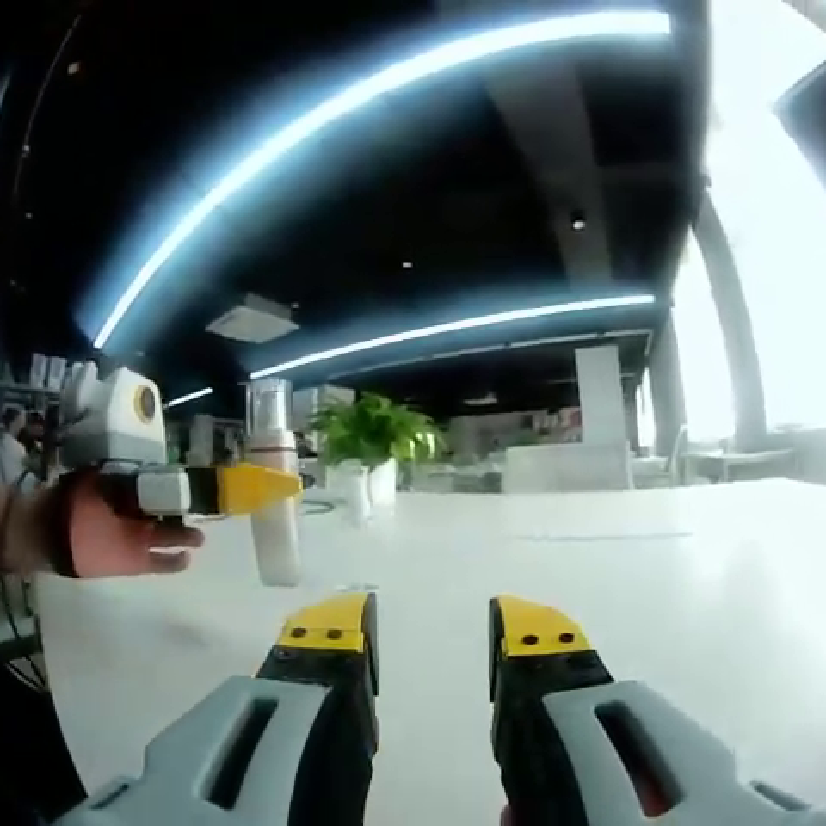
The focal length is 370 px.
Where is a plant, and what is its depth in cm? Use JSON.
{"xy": [370, 431], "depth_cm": 94.3}
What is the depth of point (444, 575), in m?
0.371
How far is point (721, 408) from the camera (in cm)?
230.9
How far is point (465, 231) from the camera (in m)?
2.691
